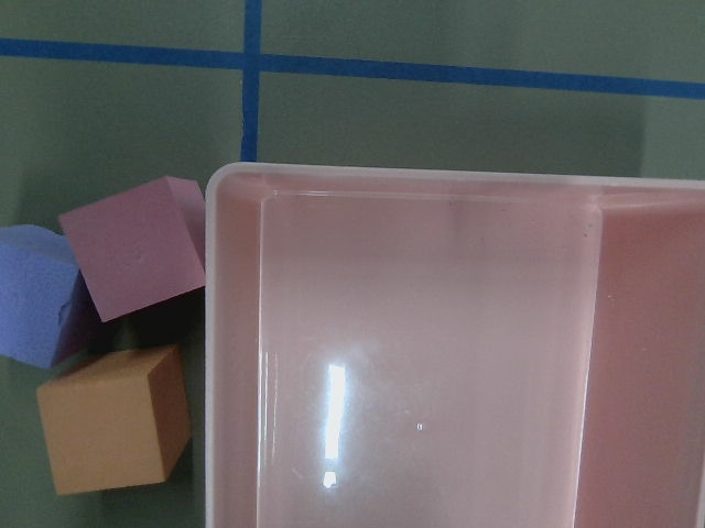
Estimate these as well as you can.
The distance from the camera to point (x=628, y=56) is 32.0 cm.
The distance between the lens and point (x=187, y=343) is 32.6 cm.
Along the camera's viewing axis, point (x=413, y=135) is 31.9 cm out.
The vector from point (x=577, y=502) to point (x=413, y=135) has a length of 27.4 cm.
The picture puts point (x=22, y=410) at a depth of 32.6 cm.
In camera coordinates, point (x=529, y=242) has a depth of 32.7 cm.
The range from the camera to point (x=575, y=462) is 34.8 cm.
